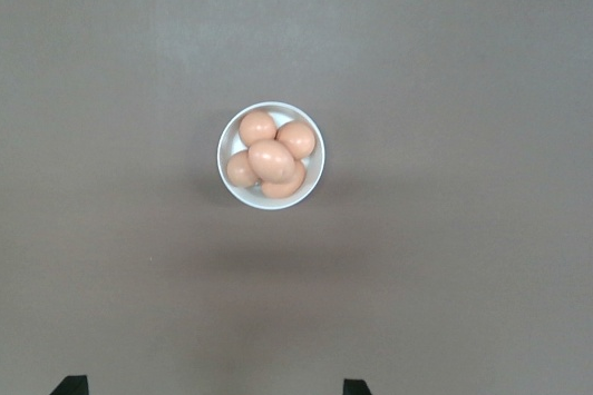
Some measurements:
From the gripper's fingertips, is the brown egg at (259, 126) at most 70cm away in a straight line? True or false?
True.
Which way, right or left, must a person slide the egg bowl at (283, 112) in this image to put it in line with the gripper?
Left.
